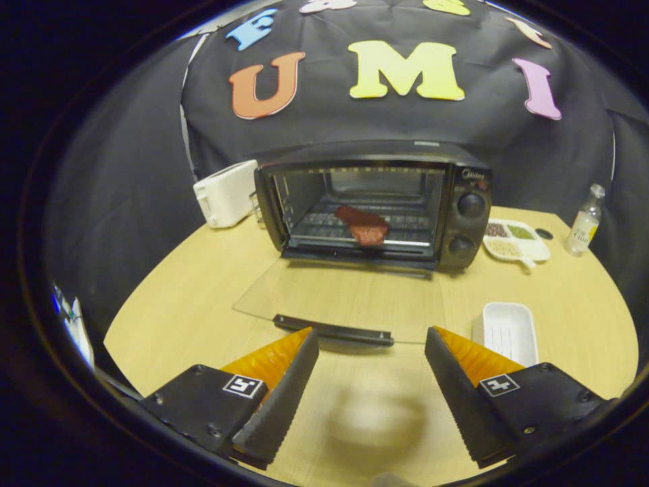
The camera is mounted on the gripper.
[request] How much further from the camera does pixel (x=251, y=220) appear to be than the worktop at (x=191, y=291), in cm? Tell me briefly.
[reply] 24.7cm.
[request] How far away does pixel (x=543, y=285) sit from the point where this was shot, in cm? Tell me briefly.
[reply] Around 22.8cm.
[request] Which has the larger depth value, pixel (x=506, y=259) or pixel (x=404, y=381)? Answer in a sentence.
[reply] My answer is pixel (x=506, y=259).
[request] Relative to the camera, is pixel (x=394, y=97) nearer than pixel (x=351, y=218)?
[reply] No.
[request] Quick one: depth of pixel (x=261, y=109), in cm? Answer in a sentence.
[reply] I'd estimate 64.1cm.
